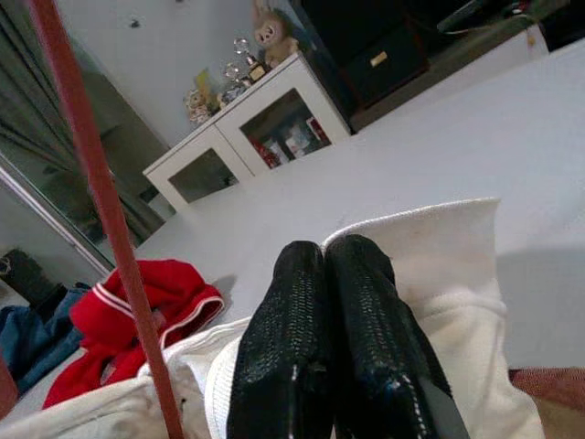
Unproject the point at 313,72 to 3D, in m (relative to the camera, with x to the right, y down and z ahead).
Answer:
(0.072, -0.443, 1.138)

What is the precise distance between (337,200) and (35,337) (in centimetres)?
64.4

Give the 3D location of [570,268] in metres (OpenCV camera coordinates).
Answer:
(0.140, 0.027, 0.180)

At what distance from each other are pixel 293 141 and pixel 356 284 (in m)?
1.271

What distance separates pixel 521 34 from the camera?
38.05 inches

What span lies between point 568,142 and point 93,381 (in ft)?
1.538

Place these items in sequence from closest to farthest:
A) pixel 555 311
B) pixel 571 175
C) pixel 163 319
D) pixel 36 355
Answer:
pixel 555 311 → pixel 571 175 → pixel 163 319 → pixel 36 355

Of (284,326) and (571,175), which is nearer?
(284,326)

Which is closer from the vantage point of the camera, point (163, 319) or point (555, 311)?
point (555, 311)

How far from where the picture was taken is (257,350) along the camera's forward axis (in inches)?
2.38

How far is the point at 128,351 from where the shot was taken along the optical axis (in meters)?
0.369

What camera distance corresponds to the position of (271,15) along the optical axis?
1.316 metres

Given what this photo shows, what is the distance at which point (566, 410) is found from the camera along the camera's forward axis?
107mm

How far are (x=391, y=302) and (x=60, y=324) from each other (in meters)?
0.809

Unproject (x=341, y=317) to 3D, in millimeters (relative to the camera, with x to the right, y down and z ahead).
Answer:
(9, 19, 68)

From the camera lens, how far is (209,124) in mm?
1260

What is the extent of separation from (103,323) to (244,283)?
15.1 cm

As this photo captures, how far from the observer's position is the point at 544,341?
0.150m

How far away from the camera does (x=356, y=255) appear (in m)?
0.083

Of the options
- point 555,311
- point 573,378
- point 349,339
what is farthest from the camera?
point 555,311

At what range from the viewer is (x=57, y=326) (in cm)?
69.4

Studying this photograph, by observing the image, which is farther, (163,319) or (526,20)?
(526,20)

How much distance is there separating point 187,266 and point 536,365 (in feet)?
1.228
